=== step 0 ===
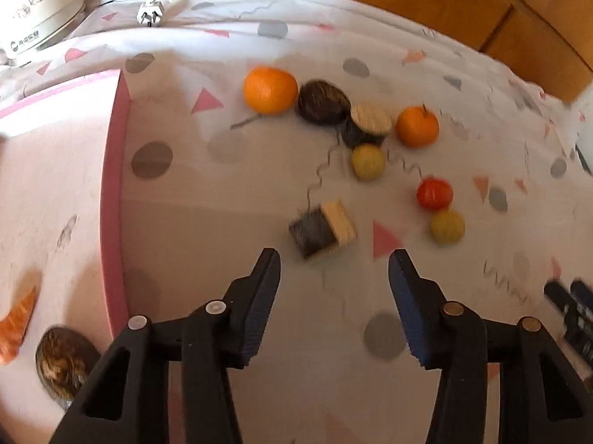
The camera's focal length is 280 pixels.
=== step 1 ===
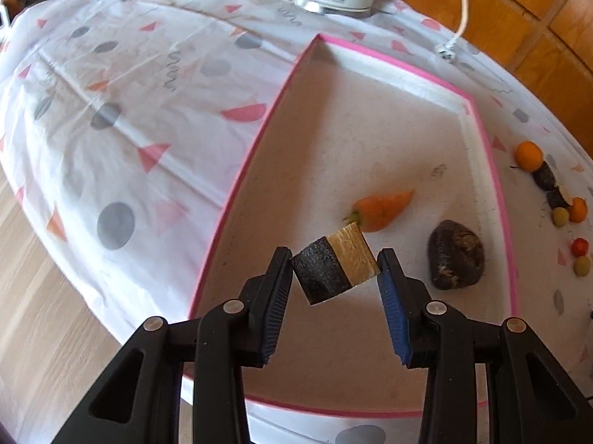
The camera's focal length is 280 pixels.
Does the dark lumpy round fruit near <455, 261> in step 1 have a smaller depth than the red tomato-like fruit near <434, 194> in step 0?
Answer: Yes.
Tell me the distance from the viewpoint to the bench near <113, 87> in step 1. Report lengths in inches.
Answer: About 7.1 in.
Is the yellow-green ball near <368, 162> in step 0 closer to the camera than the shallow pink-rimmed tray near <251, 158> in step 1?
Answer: No.
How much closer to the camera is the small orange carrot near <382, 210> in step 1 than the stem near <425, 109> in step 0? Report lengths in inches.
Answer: 2.4 in.
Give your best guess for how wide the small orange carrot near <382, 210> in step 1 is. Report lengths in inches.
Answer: About 0.8 in.
